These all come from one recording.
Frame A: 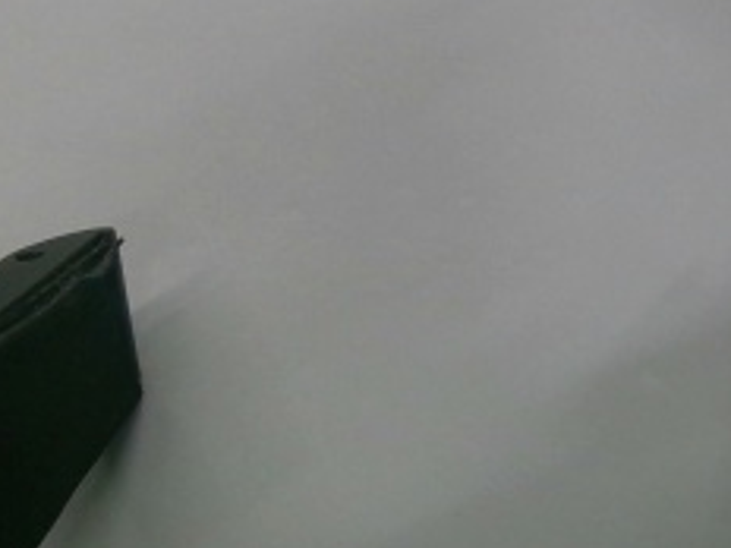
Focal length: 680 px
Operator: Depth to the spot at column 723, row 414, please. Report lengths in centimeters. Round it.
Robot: 9 cm
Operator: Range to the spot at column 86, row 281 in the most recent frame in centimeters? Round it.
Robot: 8 cm
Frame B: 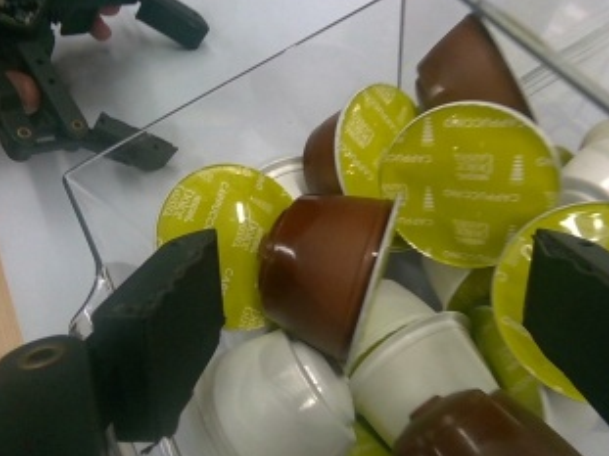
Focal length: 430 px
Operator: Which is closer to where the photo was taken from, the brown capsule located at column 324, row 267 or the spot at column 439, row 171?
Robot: the brown capsule located at column 324, row 267
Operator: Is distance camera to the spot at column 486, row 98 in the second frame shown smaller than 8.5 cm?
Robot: nope
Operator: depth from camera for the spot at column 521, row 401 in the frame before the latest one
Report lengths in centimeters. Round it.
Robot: 9 cm
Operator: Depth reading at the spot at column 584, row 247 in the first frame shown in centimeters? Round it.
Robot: 10 cm
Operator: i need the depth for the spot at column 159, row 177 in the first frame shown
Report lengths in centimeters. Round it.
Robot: 11 cm
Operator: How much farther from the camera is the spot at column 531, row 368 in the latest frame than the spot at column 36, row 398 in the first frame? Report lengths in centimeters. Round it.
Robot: 4 cm
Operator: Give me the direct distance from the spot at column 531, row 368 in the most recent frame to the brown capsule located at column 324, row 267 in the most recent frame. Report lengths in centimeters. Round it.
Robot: 6 cm
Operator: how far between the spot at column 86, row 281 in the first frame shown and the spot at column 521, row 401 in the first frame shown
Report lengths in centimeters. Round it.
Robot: 6 cm
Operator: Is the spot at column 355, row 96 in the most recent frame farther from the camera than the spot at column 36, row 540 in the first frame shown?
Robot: yep
